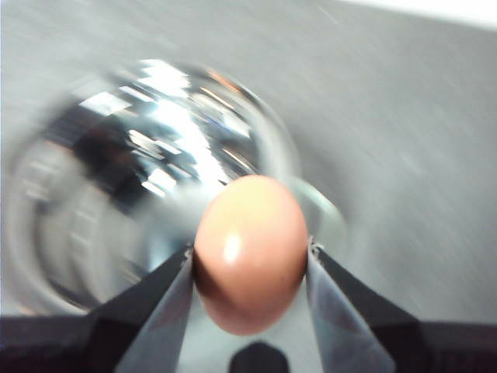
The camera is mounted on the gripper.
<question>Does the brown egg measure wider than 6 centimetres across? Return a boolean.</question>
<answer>False</answer>
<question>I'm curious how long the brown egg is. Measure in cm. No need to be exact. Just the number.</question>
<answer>5</answer>
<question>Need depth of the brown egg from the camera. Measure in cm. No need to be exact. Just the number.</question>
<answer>11</answer>
